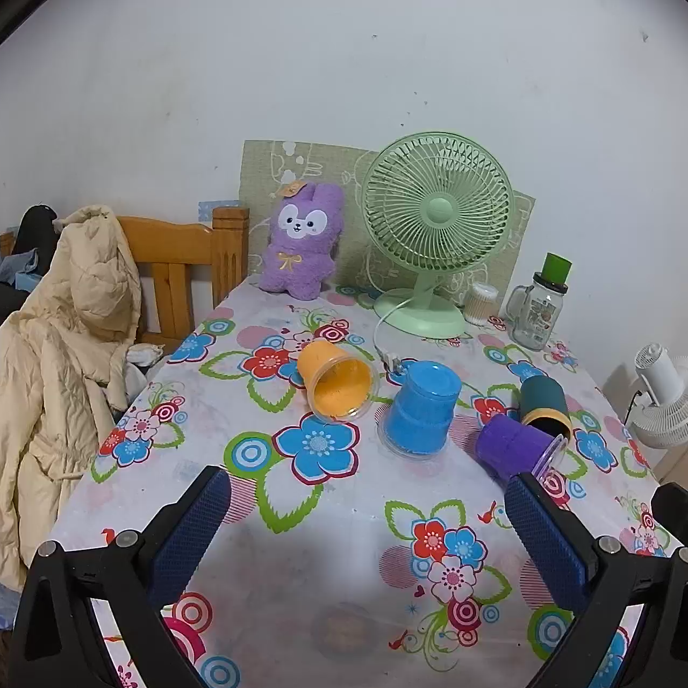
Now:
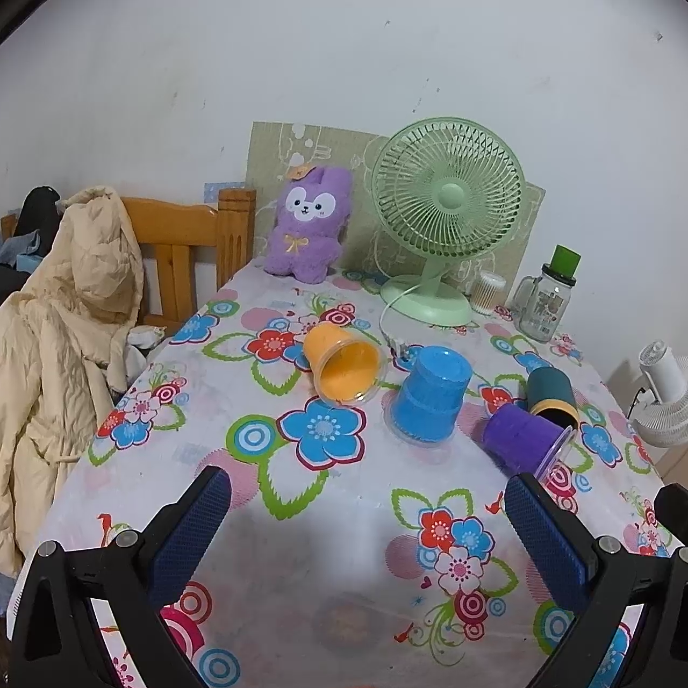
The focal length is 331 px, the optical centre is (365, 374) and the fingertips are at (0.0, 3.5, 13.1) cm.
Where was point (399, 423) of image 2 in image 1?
[391, 437]
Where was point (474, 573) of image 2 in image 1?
[467, 581]
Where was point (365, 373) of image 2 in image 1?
[358, 389]
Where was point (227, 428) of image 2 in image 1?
[225, 445]
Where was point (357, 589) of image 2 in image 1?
[353, 598]
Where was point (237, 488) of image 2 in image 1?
[235, 503]
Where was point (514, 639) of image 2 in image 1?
[508, 645]
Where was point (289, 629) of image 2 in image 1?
[288, 636]
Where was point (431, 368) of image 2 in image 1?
[421, 383]
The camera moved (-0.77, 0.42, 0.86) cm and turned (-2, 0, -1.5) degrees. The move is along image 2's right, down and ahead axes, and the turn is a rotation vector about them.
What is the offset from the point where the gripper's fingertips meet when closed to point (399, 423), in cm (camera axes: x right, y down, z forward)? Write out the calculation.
Same point in image 1: (391, 437)
Lens distortion: too large to triangulate
Estimated depth ≈ 31.6 cm
Right of the camera = (x - centre x) · depth / focal length = (399 - 365) · 31.6 / 331 = 3.2 cm
Down from the camera = (y - centre y) · depth / focal length = (423 - 374) · 31.6 / 331 = 4.7 cm
Offset = (right, down, depth) - fingertips = (3.2, 4.7, 31.6) - (0.0, 3.5, 13.1) = (3.2, 1.2, 18.5) cm
Would the fingertips close on that exact spot? no
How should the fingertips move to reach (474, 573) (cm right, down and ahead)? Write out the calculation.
Same point in image 1: (467, 581)
Lens distortion: too large to triangulate
Estimated depth ≈ 21.4 cm
Right of the camera ≈ 8.5 cm
Down from the camera ≈ 15.5 cm
Offset = (right, down, depth) - fingertips = (8.5, 15.5, 21.4) - (0.0, 3.5, 13.1) = (8.5, 12.0, 8.3) cm
Would the fingertips close on that exact spot? no
